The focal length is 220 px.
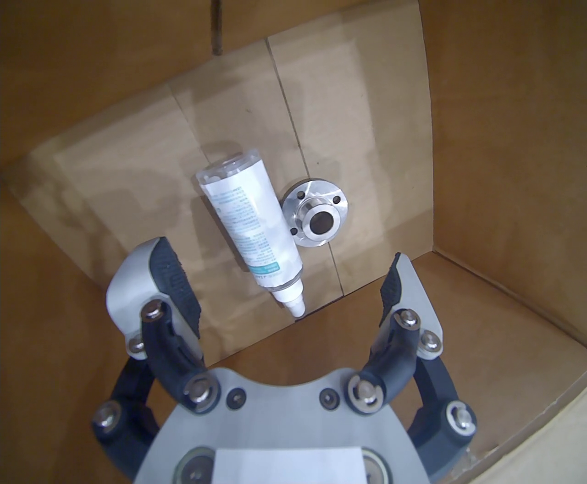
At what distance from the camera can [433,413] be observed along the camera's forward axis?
0.220 feet

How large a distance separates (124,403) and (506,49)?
0.285 meters

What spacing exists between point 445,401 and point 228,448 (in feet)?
0.224

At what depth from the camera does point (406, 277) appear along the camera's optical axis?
101 mm

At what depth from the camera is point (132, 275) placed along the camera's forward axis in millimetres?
88

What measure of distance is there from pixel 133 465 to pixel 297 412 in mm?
49

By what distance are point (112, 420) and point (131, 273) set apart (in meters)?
0.051

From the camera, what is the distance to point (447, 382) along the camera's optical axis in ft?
0.239

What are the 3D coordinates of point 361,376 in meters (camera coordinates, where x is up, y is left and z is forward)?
(-0.037, -0.021, 0.061)

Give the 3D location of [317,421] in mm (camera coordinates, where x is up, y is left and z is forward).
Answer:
(-47, -8, 56)

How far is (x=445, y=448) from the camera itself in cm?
5.8

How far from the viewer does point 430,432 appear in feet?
0.204

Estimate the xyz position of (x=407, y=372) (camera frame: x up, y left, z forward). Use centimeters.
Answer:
(-4.0, -3.8, 6.6)

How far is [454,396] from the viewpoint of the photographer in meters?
0.069

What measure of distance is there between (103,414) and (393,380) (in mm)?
90

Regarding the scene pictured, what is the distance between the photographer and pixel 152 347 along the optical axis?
0.227ft

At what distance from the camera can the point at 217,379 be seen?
6.2 centimetres

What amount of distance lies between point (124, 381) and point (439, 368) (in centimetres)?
11.5
